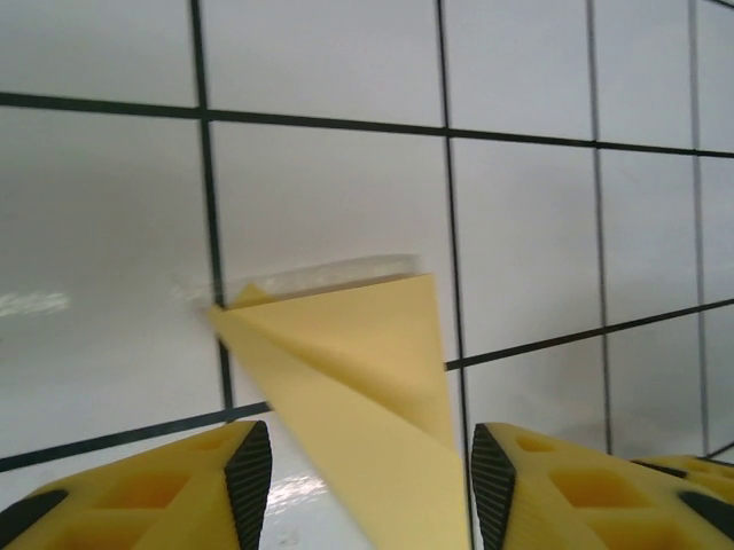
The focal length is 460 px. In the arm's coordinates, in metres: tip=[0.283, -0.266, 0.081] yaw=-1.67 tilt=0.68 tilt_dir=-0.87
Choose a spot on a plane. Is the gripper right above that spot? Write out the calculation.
Plane: pixel (350, 372)
Spot straight below the gripper: (266, 376)
Error right in the image ≈ 0.033 m
Error up in the image ≈ -0.002 m
Image right, in the arm's axes = (cos(yaw), sin(yaw)) = (cos(-1.67), sin(-1.67)) = (-0.099, -0.995)
Image up, in the arm's axes = (-sin(yaw), cos(yaw)) = (0.995, -0.099)
Move = error right × image right + error up × image up = 0.033 × (-0.099, -0.995) + (-0.002) × (0.995, -0.099) = (-0.005, -0.033) m
Target = tip + move = (0.283, -0.266) + (-0.005, -0.033) = (0.278, -0.299) m
Length of the move = √((-0.005)² + (-0.033)²) = 0.033 m
Lined up (within 0.02 m)? 0.033 ≥ 0.02, so no
